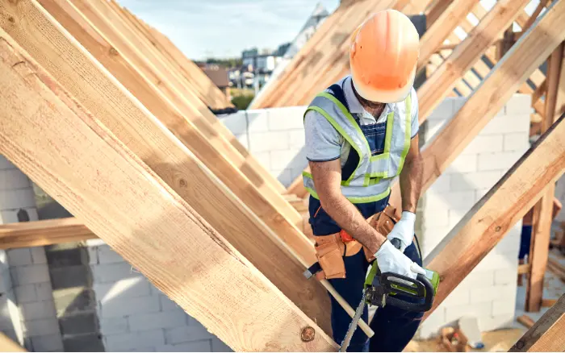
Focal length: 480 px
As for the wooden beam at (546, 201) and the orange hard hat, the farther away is the wooden beam.
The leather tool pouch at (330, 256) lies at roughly 5.5 ft from the camera.
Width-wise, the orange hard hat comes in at 0.7 ft.
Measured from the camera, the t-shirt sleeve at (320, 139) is 5.2 ft away.
